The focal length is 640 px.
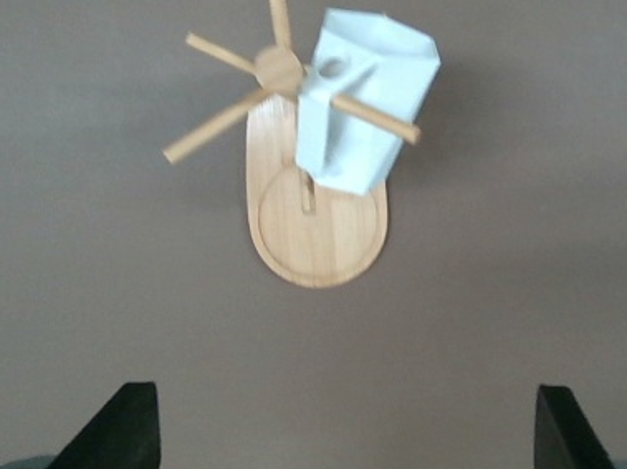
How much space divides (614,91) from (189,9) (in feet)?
1.427

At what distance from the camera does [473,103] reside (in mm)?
626

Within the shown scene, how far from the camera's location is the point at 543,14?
60.8 cm

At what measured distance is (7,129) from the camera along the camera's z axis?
0.660 m

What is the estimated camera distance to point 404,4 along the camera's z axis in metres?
0.616

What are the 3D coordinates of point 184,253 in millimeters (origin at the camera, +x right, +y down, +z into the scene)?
(-128, 18, 668)

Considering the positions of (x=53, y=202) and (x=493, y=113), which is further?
(x=53, y=202)

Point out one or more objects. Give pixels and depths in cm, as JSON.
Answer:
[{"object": "peg", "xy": [374, 119], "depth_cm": 35.9}]

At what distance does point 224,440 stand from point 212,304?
144 mm

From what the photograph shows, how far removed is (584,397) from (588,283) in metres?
0.123

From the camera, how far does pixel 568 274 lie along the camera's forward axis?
64.5 cm

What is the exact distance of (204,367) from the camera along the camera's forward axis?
685 millimetres

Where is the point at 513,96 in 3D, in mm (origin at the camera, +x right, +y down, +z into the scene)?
(202, -139, 622)

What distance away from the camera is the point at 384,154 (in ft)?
1.438

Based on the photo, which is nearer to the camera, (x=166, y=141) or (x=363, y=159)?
(x=363, y=159)

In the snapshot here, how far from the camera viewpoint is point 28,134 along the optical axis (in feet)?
2.163

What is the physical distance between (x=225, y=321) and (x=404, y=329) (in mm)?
183

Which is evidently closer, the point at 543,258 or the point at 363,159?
the point at 363,159
